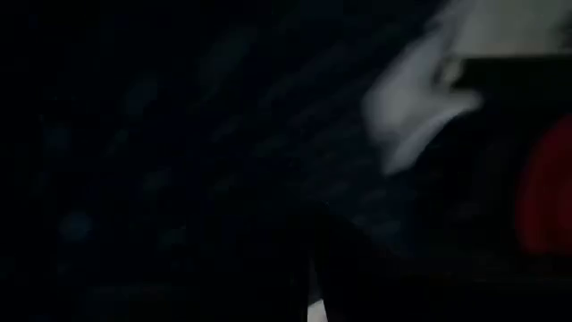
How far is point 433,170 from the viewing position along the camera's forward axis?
5.98 inches

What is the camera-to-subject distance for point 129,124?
87mm

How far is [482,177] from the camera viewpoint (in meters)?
0.15

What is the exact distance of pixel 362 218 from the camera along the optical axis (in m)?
0.14

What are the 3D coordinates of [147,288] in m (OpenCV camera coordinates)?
(-0.017, 0.015, 0.035)

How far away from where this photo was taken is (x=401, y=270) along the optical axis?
0.06 m

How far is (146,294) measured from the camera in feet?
0.12

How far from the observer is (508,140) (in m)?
0.15

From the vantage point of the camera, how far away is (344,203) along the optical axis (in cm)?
13.6

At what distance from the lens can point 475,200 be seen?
156mm
